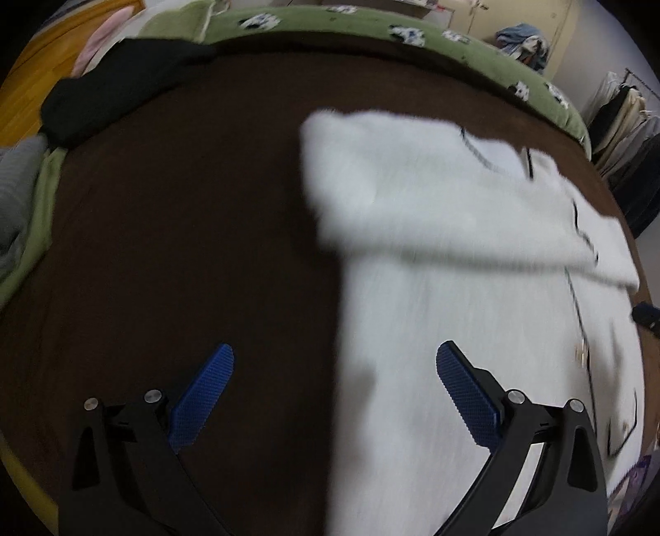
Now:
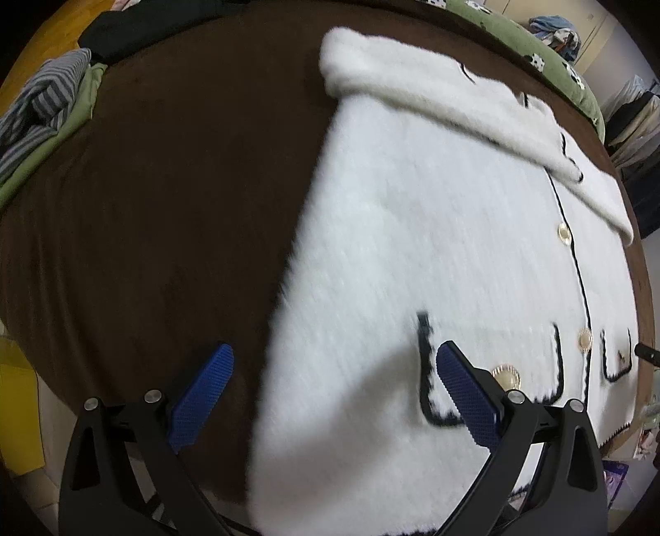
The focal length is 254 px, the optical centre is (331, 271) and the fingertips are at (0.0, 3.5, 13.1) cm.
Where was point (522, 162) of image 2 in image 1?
[543, 278]
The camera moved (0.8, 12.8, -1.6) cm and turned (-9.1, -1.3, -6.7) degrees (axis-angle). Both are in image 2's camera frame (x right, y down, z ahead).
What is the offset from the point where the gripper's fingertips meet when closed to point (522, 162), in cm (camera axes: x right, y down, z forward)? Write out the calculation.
Same point in image 1: (543, 278)
Lens distortion: too large to triangulate
Depth ≈ 19.7 cm
Right of the camera ≈ 20.7 cm
Down from the camera ≈ -11.8 cm
From the fingertips = (right, down, depth) − fingertips = (20.7, -11.8, 19.7) − (0.0, 3.5, 13.1) = (20.7, -15.3, 6.6) cm
If I closed now, would that point be between the fingertips? no
